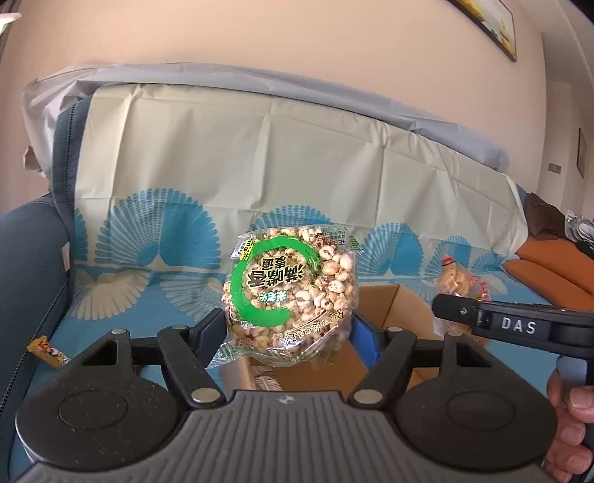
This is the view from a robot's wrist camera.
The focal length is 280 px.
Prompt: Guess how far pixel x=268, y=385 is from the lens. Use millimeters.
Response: Approx. 297mm.

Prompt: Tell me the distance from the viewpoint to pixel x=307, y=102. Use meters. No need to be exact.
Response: Approx. 0.59m.

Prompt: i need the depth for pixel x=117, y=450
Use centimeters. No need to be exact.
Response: Approx. 4cm.

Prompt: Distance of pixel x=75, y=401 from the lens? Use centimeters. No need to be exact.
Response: Approx. 5cm.

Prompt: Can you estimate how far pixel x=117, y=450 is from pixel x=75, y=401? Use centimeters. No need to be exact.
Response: Approx. 2cm.

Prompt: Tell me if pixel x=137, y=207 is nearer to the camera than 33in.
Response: Yep.

